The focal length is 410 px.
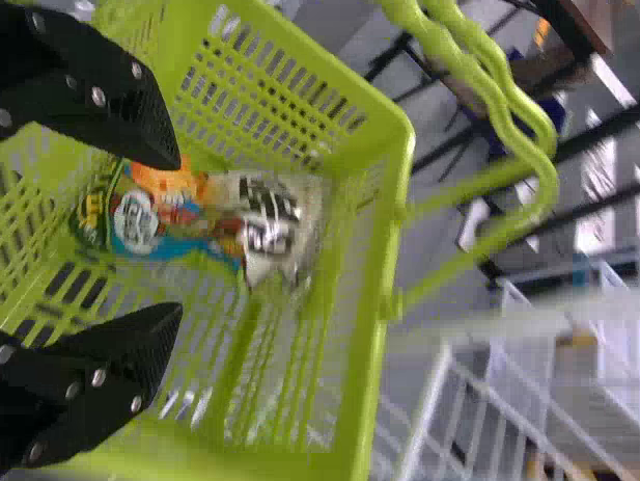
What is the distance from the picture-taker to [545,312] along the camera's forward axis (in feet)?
0.835

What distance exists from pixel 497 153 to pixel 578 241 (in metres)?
0.811

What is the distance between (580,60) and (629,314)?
920 mm

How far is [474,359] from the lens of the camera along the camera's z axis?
1784 millimetres

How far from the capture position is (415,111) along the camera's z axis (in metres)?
2.114

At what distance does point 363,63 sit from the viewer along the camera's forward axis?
75.91 inches

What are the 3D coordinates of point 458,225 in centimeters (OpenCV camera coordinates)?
(67.6, -7.1, 197.4)

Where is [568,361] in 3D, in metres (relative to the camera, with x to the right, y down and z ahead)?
(1.099, 0.533, 1.776)

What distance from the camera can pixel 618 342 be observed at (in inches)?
55.29

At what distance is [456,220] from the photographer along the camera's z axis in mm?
1983

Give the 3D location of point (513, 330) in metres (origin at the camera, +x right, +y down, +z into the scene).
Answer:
(0.131, 0.061, 0.273)

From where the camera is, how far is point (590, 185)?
9.861 feet

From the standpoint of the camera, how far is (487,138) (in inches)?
92.66

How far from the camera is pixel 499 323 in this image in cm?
28.2
